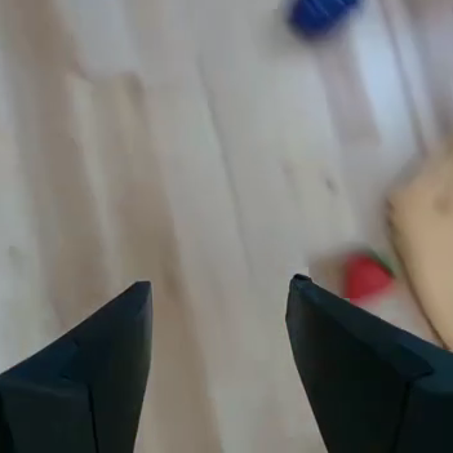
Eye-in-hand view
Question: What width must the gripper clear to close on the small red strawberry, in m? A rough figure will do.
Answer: 0.03 m

